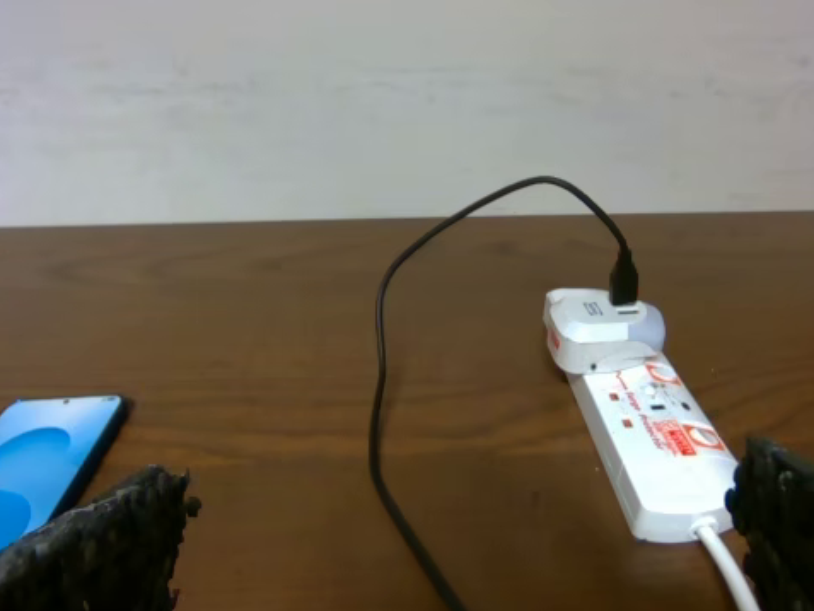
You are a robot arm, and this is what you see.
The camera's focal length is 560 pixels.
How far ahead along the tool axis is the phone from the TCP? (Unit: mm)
155 millimeters
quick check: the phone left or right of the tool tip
left
